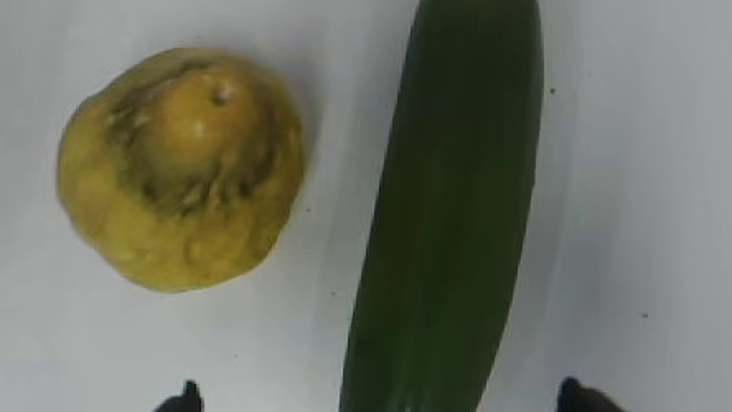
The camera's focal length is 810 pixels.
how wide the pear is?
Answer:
~7 cm
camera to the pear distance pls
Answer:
~20 cm
